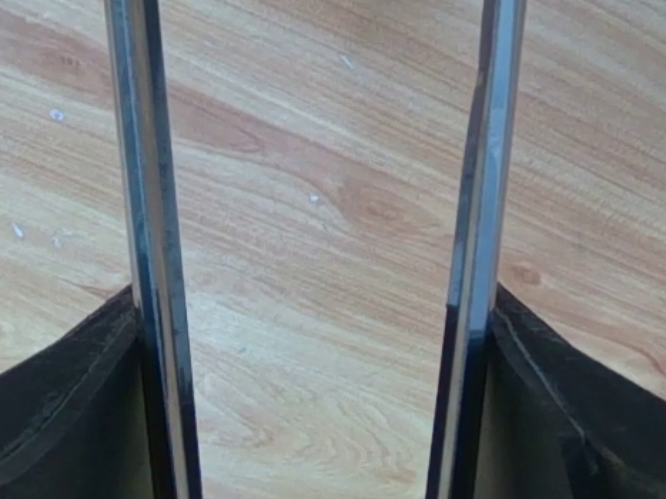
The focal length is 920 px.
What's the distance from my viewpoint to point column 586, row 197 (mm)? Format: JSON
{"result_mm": 242}
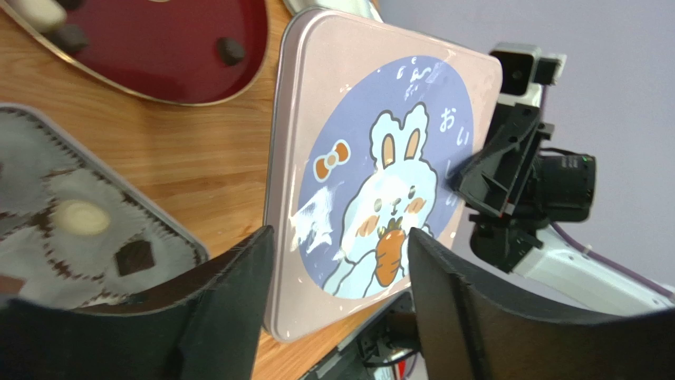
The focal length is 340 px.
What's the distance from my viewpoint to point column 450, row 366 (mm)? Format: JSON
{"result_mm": 90}
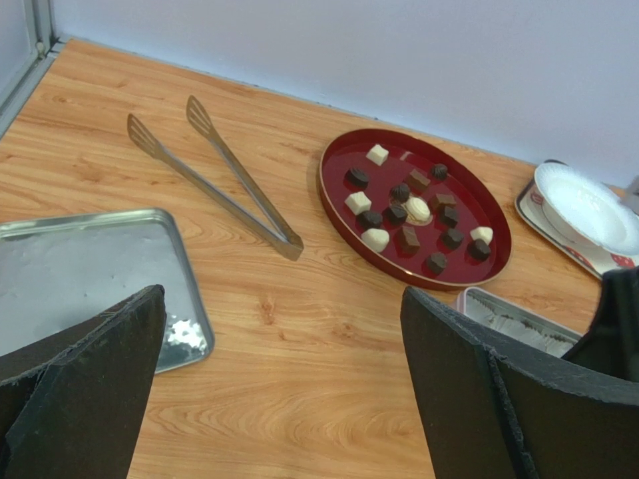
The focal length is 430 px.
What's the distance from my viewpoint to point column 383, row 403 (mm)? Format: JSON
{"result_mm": 437}
